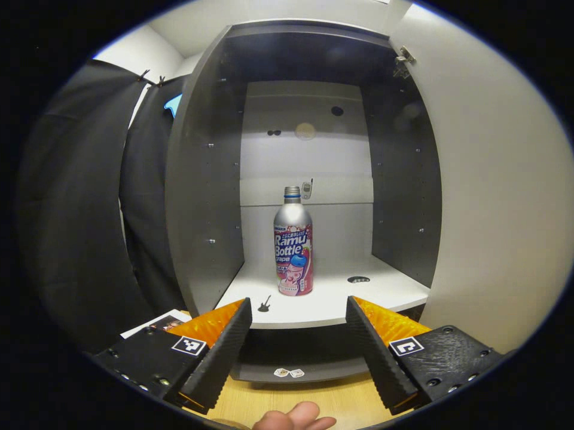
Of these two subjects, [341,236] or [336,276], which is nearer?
[336,276]

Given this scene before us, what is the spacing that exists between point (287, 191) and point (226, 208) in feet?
0.47

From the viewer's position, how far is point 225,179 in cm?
35.8

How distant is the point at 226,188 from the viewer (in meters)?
0.37

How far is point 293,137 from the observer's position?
47.9cm

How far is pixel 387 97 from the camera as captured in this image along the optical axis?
0.32 m

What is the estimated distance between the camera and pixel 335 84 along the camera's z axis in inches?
18.37

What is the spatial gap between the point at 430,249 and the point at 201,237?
1.166 ft

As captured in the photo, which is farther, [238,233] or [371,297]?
[238,233]

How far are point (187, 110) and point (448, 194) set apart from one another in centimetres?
37.4

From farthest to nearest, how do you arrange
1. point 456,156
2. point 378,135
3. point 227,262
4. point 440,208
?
point 378,135 → point 227,262 → point 440,208 → point 456,156

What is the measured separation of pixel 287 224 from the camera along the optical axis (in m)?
0.28

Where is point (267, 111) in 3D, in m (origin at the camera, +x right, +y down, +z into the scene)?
(-0.063, -0.336, 0.476)

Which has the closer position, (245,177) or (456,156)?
(456,156)

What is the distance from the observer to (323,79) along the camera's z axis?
17.71 inches

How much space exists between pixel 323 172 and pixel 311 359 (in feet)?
1.68

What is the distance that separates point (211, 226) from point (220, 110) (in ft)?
0.79

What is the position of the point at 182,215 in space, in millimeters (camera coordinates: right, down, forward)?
(-122, 1, 199)

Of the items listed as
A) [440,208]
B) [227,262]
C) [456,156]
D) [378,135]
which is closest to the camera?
[456,156]

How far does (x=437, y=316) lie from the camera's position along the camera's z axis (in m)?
0.19

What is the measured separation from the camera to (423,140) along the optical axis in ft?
0.79

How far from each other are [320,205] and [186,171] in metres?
0.35

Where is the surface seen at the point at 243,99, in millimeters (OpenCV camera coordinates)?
(-135, -379, 451)
